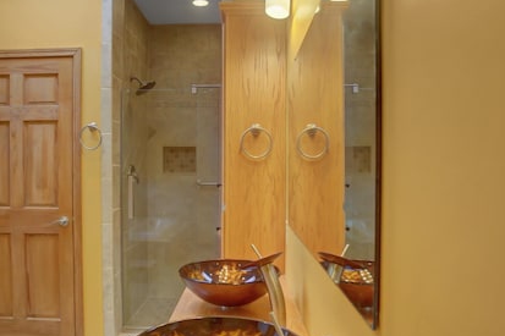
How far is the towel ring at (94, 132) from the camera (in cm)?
268.9
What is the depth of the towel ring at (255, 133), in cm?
214.3
